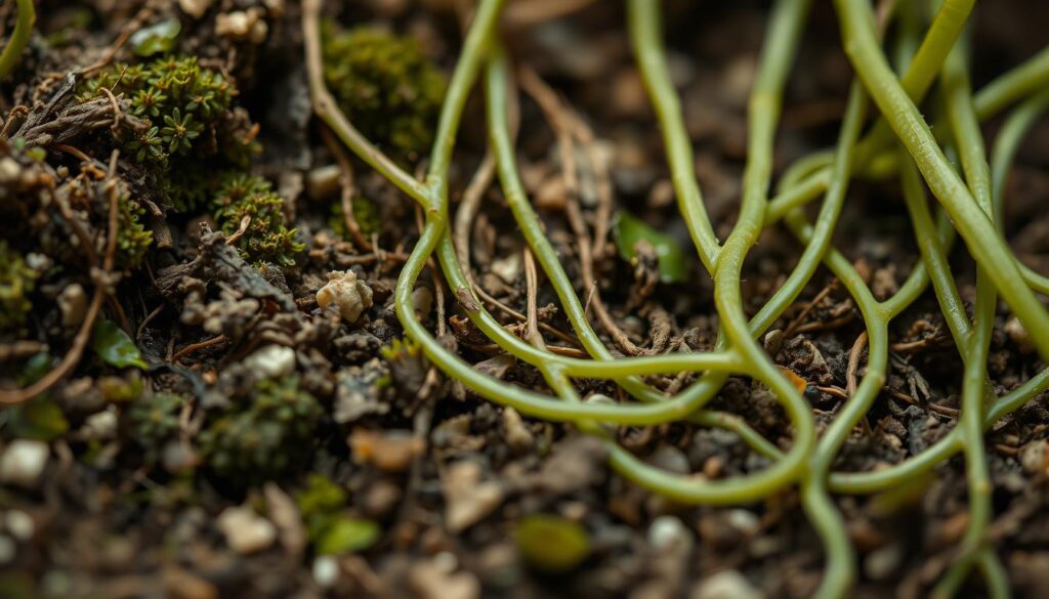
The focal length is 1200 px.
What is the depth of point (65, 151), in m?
0.126
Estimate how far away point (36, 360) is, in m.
0.117
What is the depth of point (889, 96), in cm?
13.4
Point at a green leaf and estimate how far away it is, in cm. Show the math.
Location: (658, 242)
Edge pixels: (614, 219), (688, 273)
Size in the image = √((688 − 614)² + (273 − 219)²) = 92 px
Physical size ≈ 1.1 cm
Depth = focal length × physical size ÷ size in the image = 1200 × 1.1 ÷ 92 = 14.3 cm
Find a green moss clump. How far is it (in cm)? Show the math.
Location: (384, 87)
Edge pixels: (331, 26), (431, 142)
Size in the image = √((431 − 331)² + (142 − 26)²) = 153 px
Physical size ≈ 1.9 cm
Depth = focal length × physical size ÷ size in the image = 1200 × 1.9 ÷ 153 = 14.9 cm
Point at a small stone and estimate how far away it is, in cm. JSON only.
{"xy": [468, 496], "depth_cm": 11.4}
